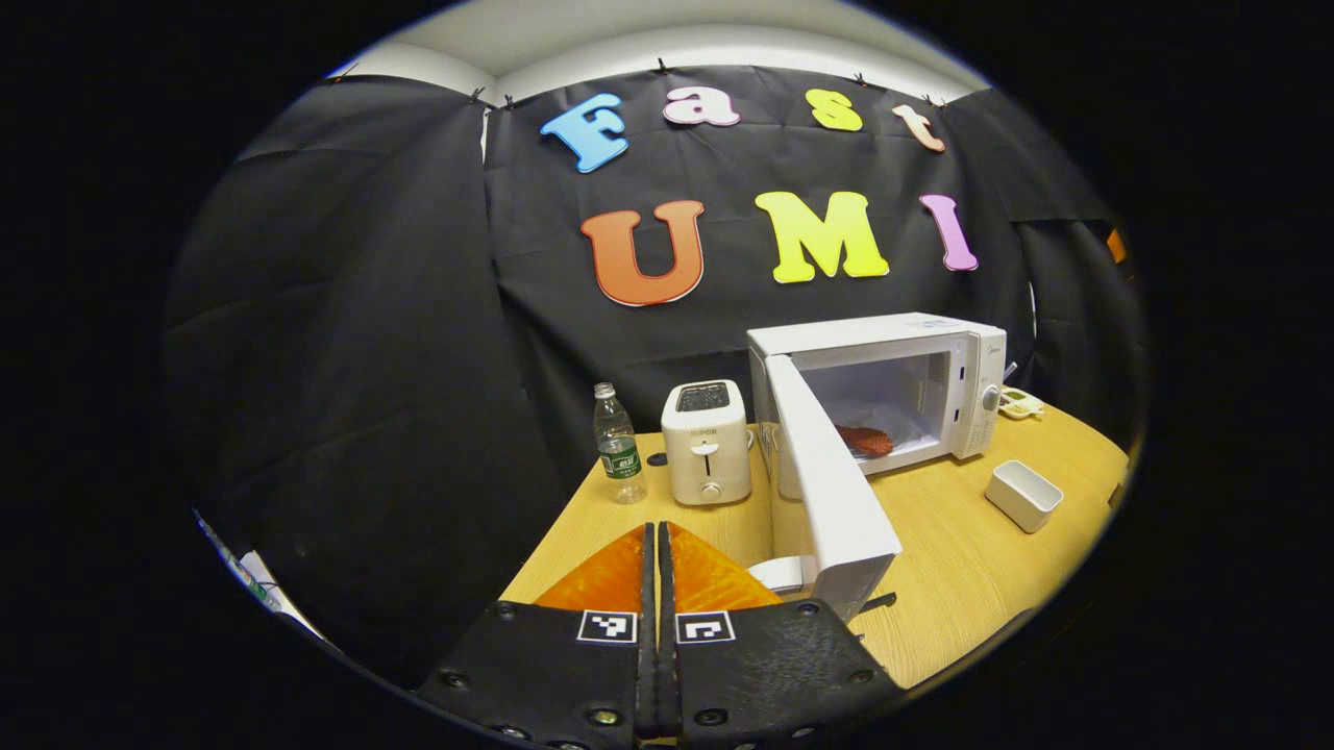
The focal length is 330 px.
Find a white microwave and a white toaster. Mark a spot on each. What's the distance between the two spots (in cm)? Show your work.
White microwave: pixel (878, 386), depth ≈ 56.7 cm
White toaster: pixel (706, 439), depth ≈ 42.5 cm
Gap across the image ≈ 38.1 cm
Depth gap = 56.7 − 42.5 = 14.2 cm
Distance = √(gap across the image² + depth gap²) = √(38.1² + 14.2²) = 40.7 cm
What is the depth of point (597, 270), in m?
0.75
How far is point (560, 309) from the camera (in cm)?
75.1
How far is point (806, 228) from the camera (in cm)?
72.9
